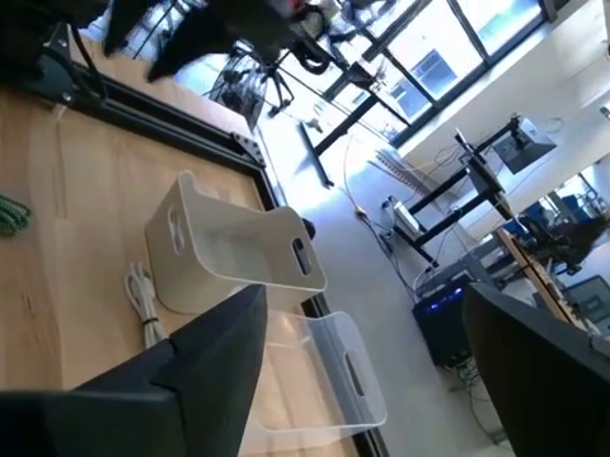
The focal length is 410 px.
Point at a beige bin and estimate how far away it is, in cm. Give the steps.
Position in the image: (225, 246)
Edge pixels: (148, 244), (307, 237)
Span in pixels = sqrt((307 - 148)^2 + (244 - 237)^2) = 159 px
True span ≈ 20.7 cm
Distance = focal length * true span / span in pixels = 410 * 20.7 / 159 = 53.4 cm
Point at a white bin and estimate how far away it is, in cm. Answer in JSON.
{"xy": [318, 405], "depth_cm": 49.7}
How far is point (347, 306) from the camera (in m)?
2.453
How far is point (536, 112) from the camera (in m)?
4.680
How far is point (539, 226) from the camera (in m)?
3.327
